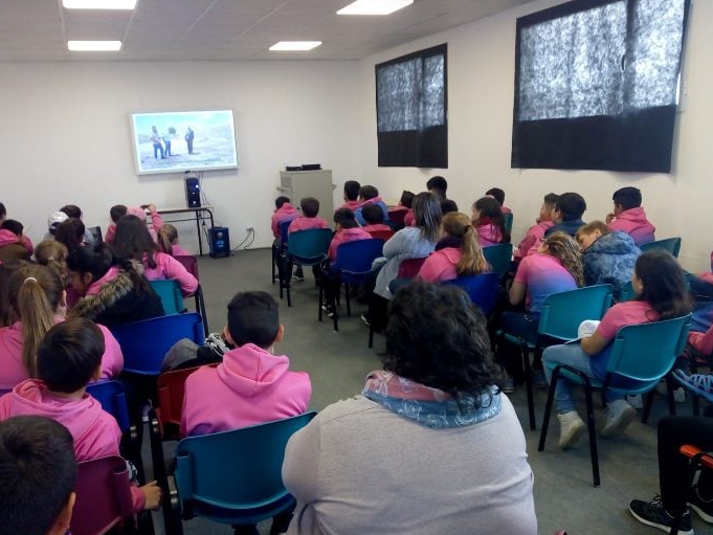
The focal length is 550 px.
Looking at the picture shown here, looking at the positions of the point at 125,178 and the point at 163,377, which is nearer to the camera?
the point at 163,377

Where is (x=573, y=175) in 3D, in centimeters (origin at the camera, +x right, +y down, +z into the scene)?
(209, -89, 541)

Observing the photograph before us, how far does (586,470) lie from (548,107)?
3.89 metres

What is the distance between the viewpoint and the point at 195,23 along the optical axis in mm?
5636

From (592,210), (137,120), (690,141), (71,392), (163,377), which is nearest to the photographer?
(71,392)

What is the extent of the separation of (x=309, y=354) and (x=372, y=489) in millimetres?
3385

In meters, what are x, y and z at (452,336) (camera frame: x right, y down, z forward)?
(0.21, 0.15, 1.20)

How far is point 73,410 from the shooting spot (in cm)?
168

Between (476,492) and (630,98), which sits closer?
(476,492)

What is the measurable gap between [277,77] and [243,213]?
2.22 meters

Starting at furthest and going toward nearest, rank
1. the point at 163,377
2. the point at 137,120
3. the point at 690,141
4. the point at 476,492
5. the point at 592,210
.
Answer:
the point at 137,120 → the point at 592,210 → the point at 690,141 → the point at 163,377 → the point at 476,492

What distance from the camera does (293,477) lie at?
3.77 ft

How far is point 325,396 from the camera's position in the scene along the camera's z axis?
11.9 ft

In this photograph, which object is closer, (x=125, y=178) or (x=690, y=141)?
(x=690, y=141)

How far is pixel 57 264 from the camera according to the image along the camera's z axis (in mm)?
3487

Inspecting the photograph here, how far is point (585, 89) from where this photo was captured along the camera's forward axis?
512 centimetres

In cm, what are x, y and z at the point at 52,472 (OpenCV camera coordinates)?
(-54, 36, 96)

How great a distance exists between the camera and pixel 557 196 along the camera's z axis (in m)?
4.93

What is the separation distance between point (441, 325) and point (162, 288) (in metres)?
2.72

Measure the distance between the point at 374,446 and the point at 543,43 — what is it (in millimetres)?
5432

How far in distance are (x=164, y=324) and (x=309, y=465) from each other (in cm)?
187

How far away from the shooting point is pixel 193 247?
28.9 feet

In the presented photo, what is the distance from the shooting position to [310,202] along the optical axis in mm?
5755
